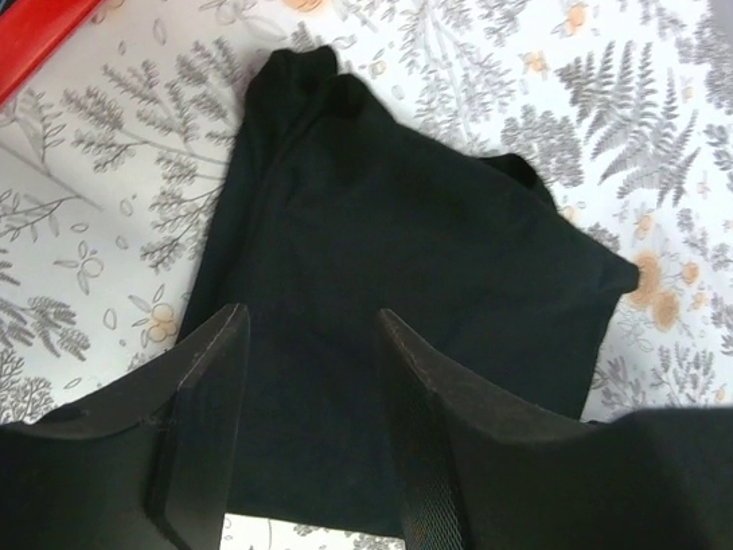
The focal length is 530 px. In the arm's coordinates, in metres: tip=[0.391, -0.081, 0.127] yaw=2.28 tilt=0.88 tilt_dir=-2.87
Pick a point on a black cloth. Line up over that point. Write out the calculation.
Black cloth: pixel (347, 217)
Spot straight below the gripper: (204, 273)
Offset right in the image: about 0.068 m
Offset up in the image: about 0.026 m
Image right, in the arm's axes = (cos(yaw), sin(yaw)) = (cos(2.28), sin(2.28)) = (-0.651, 0.759)
Image up, in the arm's axes = (-sin(yaw), cos(yaw)) = (-0.759, -0.651)
Move = offset right * image right + offset up * image up = 0.068 * (-0.651, 0.759) + 0.026 * (-0.759, -0.651) = (-0.064, 0.035) m
Target = tip + move = (0.391, -0.081) + (-0.064, 0.035) = (0.327, -0.046) m
Length of the move = sqrt((-0.064)^2 + 0.035^2) = 0.073 m
Lined up before the move (within 0.02 m)? 0.073 >= 0.02, so no
